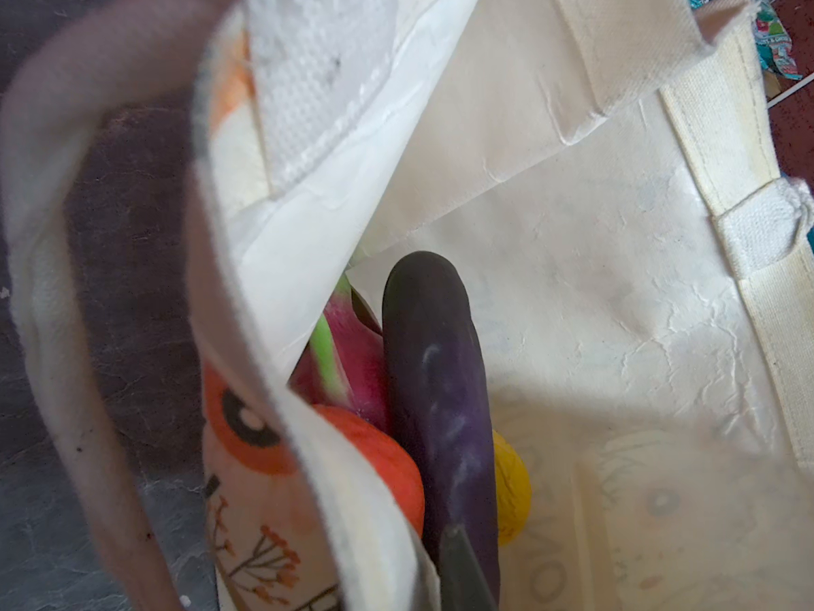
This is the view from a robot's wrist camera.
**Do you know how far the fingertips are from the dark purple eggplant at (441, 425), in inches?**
4.4 in

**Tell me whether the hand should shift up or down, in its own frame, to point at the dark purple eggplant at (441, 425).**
down

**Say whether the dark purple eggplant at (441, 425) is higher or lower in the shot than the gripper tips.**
higher

